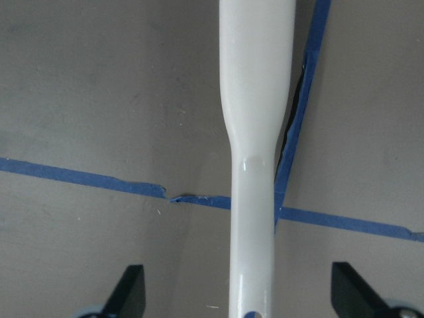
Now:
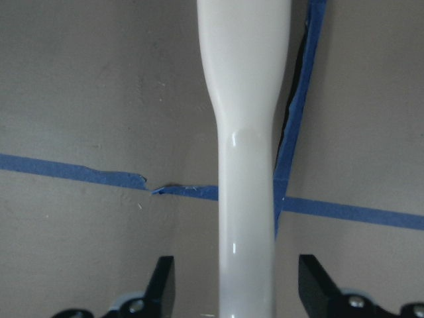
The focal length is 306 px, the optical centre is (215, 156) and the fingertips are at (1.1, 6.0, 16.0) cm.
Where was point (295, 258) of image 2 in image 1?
[289, 259]
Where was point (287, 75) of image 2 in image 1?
[286, 107]
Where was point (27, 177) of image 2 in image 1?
[64, 185]
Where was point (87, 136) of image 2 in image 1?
[117, 152]
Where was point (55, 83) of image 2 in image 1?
[93, 108]
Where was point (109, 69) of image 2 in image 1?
[139, 98]
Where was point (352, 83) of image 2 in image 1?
[338, 115]
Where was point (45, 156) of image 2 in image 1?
[80, 168]
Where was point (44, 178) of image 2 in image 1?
[79, 186]
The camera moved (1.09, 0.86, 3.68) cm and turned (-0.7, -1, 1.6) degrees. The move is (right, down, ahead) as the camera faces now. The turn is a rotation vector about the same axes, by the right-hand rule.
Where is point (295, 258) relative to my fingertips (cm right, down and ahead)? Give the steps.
In image 1: (289, 259)
Lens distortion: small
Without the rotation = (289, 259) rotated by (0.7, 1, -1.6) degrees = (297, 253)
Disparity in y = 253 − 258 = -5 px, too small to triangulate
Estimated depth ≈ 20.5 cm
Right of the camera = (x − centre x) × depth ÷ focal length = (295 − 215) × 20.5 ÷ 306 = 5.4 cm
Down from the camera = (y − centre y) × depth ÷ focal length = (258 − 156) × 20.5 ÷ 306 = 6.8 cm
Offset = (right, down, depth) − fingertips = (5.4, 6.8, 20.5) − (1.1, 6.0, 16.0) = (4.3, 0.8, 4.5) cm
Between the fingers? no
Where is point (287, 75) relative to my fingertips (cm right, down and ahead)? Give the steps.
In image 1: (286, 107)
Lens distortion: small
Without the rotation = (286, 107) rotated by (0.7, 1, -1.6) degrees = (290, 101)
Disparity in y = 101 − 75 = 26 px
Pixels from centre = 101 − 156 = -55 px
Depth = (focal length × move down − pixels from centre × move ahead) ÷ disparity = (306 × 0.86 − (-55) × 3.68) ÷ 26 = (263.16 − (-202.4)) ÷ 26 = 465.56 ÷ 26 = 17.9 cm
Right of the camera = (x − centre x) × depth ÷ focal length = (287 − 215) × 17.9 ÷ 306 = 4.2 cm
Down from the camera = (y − centre y) × depth ÷ focal length = (75 − 156) × 17.9 ÷ 306 = -4.7 cm
Offset = (right, down, depth) − fingertips = (4.2, -4.7, 17.9) − (1.1, 6.0, 16.0) = (3.1, -10.7, 1.9) cm
Between the fingers? no
